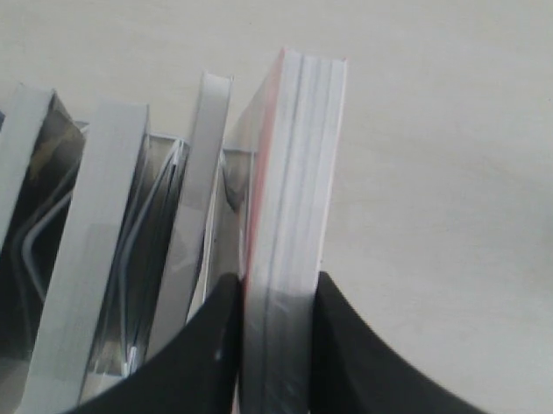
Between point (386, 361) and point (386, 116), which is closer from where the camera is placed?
point (386, 361)

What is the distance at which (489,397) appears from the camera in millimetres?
384

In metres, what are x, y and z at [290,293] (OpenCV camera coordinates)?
(0.003, 0.019, 0.095)

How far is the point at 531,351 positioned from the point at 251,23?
0.390m

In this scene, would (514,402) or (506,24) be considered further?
(506,24)

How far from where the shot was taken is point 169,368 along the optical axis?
71mm

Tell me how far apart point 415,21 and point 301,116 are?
0.384 m

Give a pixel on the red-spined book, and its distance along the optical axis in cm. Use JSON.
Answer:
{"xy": [300, 173], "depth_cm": 9.6}

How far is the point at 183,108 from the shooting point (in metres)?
0.374

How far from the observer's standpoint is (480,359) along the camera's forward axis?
387mm

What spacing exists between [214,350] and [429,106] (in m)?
0.388

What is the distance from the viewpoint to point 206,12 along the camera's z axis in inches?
15.26

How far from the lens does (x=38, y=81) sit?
358mm

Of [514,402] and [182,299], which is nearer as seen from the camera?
[182,299]

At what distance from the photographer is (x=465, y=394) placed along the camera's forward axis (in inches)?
15.00

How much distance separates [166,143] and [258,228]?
0.957 feet

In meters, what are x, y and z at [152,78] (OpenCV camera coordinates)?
(-0.108, -0.112, 0.373)

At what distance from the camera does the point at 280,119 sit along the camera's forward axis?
96mm
